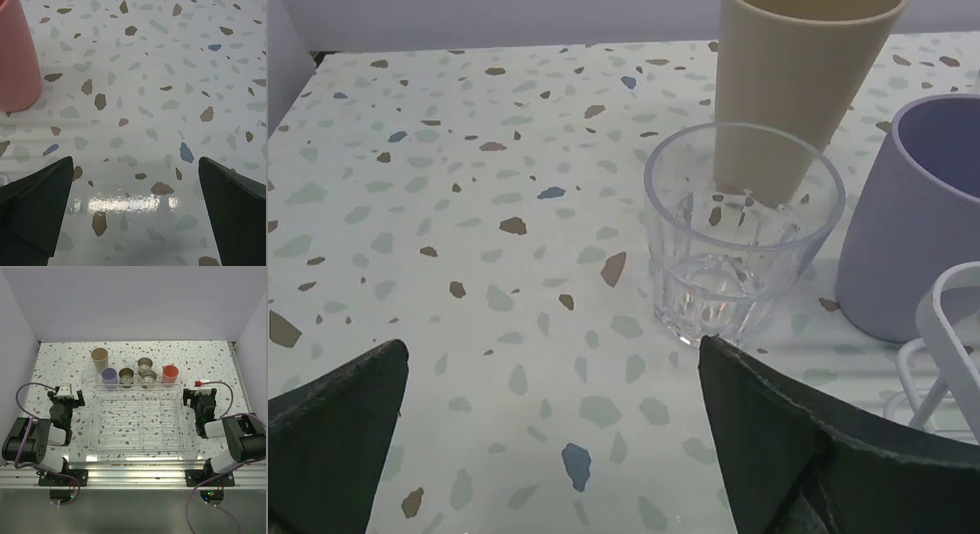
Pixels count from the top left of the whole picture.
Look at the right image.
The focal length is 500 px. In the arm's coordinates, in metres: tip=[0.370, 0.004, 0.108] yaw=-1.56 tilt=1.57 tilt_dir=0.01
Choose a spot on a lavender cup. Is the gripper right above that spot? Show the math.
Lavender cup: pixel (917, 212)
Where the gripper would land: (577, 466)
Offset right in the image ≈ 0.140 m
Offset up in the image ≈ 0.063 m
Image right, in the arm's axes = (cos(yaw), sin(yaw)) = (cos(-1.56), sin(-1.56)) = (0.011, -1.000)
Image up, in the arm's axes = (-sin(yaw), cos(yaw)) = (1.000, 0.011)
Move = offset right × image right + offset up × image up = 0.140 × (0.011, -1.000) + 0.063 × (1.000, 0.011) = (0.065, -0.139) m
New position = tip + move = (0.370, 0.004) + (0.065, -0.139) = (0.435, -0.135) m
Length of the move = √(0.065² + (-0.139)²) = 0.153 m
Lined up (within 0.02 m)? 0.153 ≥ 0.02, so no
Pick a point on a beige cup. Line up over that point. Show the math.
Beige cup: pixel (805, 66)
Where the gripper would land: (577, 466)
Offset right in the image ≈ 0.117 m
Offset up in the image ≈ 0.147 m
Image right, in the arm's axes = (cos(yaw), sin(yaw)) = (cos(-1.56), sin(-1.56)) = (0.011, -1.000)
Image up, in the arm's axes = (-sin(yaw), cos(yaw)) = (1.000, 0.011)
Move = offset right × image right + offset up × image up = 0.117 × (0.011, -1.000) + 0.147 × (1.000, 0.011) = (0.148, -0.115) m
New position = tip + move = (0.370, 0.004) + (0.148, -0.115) = (0.518, -0.111) m
Length of the move = √(0.148² + (-0.115)²) = 0.187 m
Lined up to begin with (within 0.02 m)? 0.187 ≥ 0.02, so no
